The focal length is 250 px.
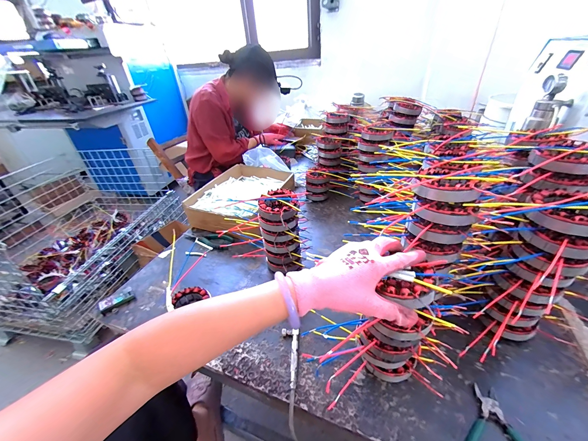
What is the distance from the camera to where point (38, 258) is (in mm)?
1289

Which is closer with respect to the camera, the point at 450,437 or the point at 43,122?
the point at 450,437

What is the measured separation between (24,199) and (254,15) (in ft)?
5.79

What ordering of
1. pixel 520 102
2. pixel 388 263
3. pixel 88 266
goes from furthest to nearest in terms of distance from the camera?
pixel 88 266, pixel 520 102, pixel 388 263

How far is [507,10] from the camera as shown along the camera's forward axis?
3.529ft

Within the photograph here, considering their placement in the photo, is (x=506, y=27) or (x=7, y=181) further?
(x=7, y=181)

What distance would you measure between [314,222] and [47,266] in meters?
1.39

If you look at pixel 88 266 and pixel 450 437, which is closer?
pixel 450 437

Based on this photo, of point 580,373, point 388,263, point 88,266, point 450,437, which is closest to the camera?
point 388,263

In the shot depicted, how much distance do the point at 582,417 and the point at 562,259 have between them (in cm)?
22.9

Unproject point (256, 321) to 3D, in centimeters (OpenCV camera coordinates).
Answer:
(-4.3, 11.7, 28.5)

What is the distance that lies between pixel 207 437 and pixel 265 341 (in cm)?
41.5

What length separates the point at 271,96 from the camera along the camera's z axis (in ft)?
4.63

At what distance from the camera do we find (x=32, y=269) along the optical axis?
4.161 ft

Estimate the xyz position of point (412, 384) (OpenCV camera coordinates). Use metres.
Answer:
(0.189, 0.263, 0.398)

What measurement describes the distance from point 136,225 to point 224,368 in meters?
1.12

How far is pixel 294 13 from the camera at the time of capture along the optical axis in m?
1.67

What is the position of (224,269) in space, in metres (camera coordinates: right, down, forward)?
(-0.182, 0.129, 0.649)

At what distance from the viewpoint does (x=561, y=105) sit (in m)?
0.59

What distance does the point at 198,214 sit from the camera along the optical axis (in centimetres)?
73.2

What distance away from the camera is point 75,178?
152.4cm

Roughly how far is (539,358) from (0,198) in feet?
7.62

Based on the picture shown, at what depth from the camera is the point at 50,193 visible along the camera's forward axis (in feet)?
4.90
